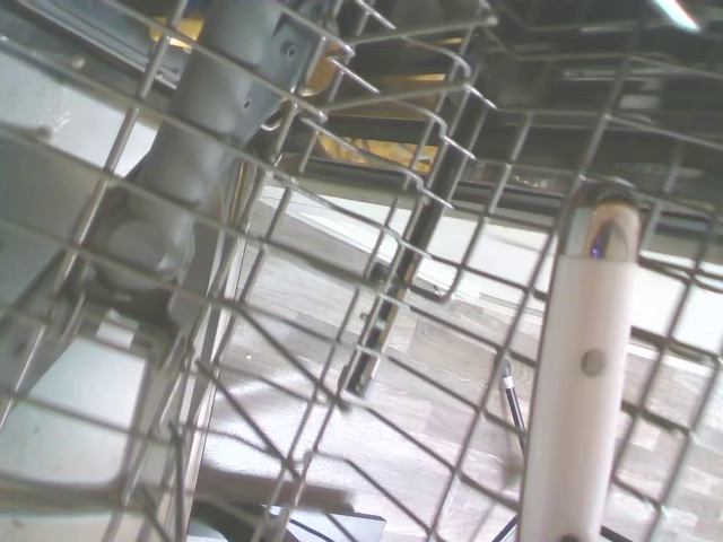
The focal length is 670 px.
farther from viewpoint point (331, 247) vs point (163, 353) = Point (331, 247).
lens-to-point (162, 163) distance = 0.29 metres.
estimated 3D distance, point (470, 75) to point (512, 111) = 0.03 metres.
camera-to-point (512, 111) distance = 0.39 metres.
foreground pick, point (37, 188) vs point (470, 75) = Point (470, 75).
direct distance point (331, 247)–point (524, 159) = 0.72 metres.
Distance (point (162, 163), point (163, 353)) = 0.08 metres.
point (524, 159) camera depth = 0.41 metres.
